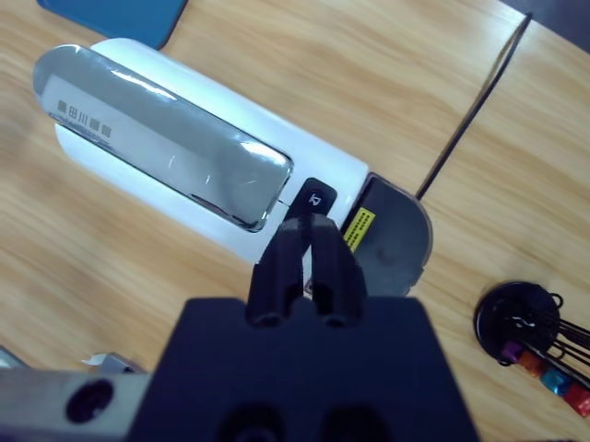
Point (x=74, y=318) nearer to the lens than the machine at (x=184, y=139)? no
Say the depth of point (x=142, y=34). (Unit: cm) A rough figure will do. 37
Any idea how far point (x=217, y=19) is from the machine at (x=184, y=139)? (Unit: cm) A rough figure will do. 32
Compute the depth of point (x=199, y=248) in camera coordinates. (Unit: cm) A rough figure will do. 39
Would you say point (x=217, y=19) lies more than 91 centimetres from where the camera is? no
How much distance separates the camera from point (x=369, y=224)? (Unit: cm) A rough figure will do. 21
